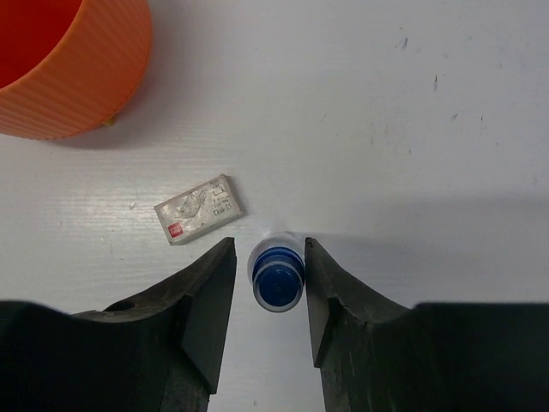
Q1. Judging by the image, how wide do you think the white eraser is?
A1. 3.1 cm

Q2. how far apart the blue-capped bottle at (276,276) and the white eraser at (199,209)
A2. 12.3 cm

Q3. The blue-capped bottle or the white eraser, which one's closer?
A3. The blue-capped bottle

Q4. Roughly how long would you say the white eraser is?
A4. 5.4 cm

